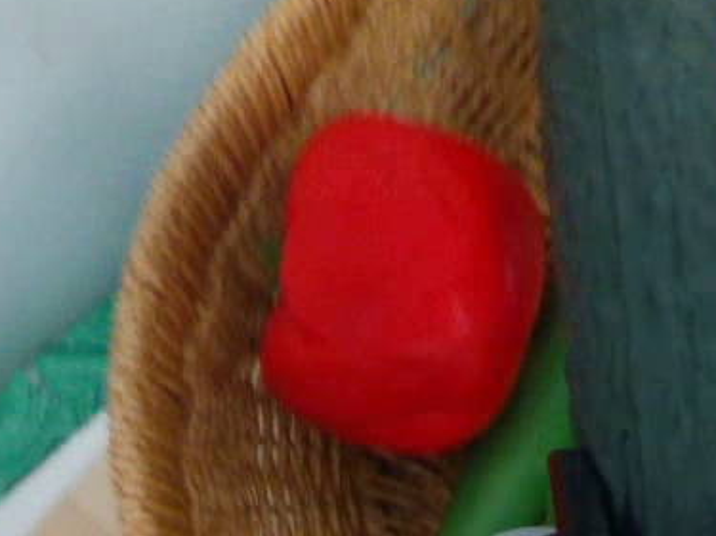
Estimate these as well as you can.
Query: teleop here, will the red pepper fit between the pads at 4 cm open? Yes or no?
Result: no
